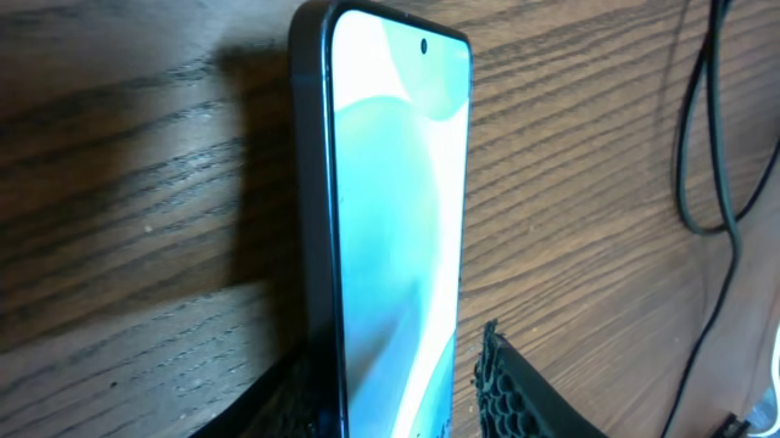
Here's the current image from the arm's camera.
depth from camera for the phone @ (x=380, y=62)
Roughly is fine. 3 in
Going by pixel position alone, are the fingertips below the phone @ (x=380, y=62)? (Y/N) Y
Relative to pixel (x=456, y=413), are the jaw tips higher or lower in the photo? higher
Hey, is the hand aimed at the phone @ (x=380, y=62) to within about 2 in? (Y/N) N
